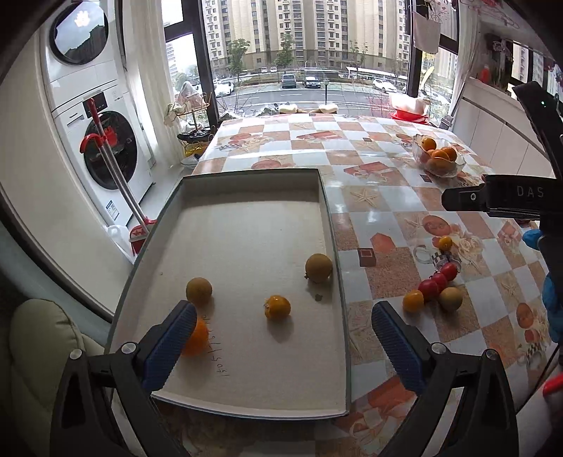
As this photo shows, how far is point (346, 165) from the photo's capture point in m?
0.36

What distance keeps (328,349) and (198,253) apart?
0.579 ft

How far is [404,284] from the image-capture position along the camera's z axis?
0.20 metres

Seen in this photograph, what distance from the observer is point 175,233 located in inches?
10.54

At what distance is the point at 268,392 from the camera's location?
14.3cm

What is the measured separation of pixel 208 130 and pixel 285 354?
170.0 centimetres

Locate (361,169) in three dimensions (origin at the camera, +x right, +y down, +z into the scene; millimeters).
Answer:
(139, -127, 354)

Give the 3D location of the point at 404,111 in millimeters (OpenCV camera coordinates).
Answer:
(929, -997, 1266)

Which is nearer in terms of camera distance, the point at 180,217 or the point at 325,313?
the point at 325,313

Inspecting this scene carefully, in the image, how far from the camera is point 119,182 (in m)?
0.57

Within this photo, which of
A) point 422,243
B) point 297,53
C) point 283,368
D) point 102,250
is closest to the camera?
point 283,368

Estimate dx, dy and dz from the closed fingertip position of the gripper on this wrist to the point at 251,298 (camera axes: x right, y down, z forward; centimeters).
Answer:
(-3.0, 2.1, 7.1)

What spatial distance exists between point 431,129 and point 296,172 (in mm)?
596

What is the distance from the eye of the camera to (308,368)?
15.6 centimetres

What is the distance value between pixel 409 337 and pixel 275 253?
0.18 metres

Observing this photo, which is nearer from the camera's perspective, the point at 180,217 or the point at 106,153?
the point at 180,217

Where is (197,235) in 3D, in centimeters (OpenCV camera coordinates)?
(-11.1, -0.7, 26.4)

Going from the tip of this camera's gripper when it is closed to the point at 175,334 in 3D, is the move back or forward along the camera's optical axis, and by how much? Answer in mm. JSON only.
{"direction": "back", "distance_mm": 46}

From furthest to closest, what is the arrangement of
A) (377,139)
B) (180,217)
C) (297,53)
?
(297,53)
(377,139)
(180,217)

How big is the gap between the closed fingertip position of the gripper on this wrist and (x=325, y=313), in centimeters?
7.7

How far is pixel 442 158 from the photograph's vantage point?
29.7cm

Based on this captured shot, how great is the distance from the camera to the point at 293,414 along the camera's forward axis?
129 millimetres

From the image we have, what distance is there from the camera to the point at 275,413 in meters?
0.13

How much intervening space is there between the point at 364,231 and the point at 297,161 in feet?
0.64

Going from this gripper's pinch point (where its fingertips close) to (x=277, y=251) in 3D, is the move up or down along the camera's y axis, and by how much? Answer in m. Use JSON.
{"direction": "up", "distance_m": 0.022}

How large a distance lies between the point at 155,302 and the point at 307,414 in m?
0.19

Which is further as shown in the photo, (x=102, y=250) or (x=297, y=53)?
(x=297, y=53)
